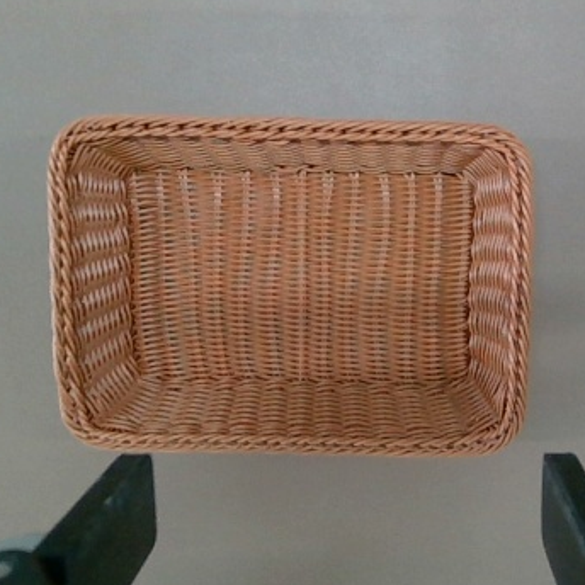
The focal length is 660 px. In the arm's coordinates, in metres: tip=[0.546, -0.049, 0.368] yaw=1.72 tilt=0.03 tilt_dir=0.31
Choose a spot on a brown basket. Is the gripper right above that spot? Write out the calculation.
Brown basket: pixel (284, 128)
Going straight down, the gripper lands at: (376, 243)
Gap right in the picture: about -0.061 m
Gap up in the picture: about 0.090 m
Picture right, in the arm's axes = (cos(yaw), sin(yaw)) = (cos(1.72), sin(1.72)) = (-0.149, 0.989)
Picture up, in the arm's axes = (-sin(yaw), cos(yaw)) = (-0.989, -0.149)
Move = gap right * picture right + gap up * picture up = -0.061 * (-0.149, 0.989) + 0.090 * (-0.989, -0.149) = (-0.080, -0.074) m
Goal = tip + move = (0.546, -0.049) + (-0.080, -0.074) = (0.466, -0.123) m
Distance to move = sqrt((-0.080)^2 + (-0.074)^2) = 0.109 m
Lined up (within 0.02 m)? 0.109 >= 0.02, so no
